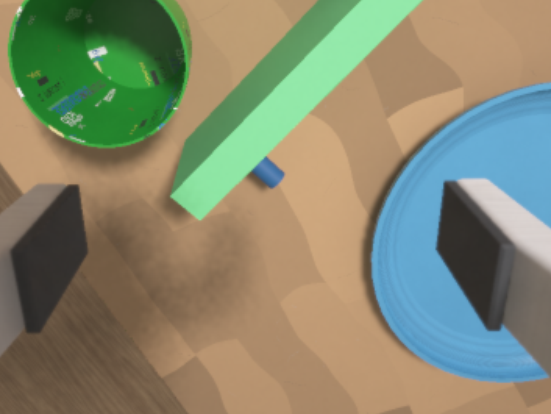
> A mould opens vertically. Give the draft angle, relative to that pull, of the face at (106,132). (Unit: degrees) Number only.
2
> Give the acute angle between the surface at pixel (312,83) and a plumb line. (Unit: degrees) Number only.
90
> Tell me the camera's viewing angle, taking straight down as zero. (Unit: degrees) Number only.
25
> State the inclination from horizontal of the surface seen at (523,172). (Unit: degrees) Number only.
0
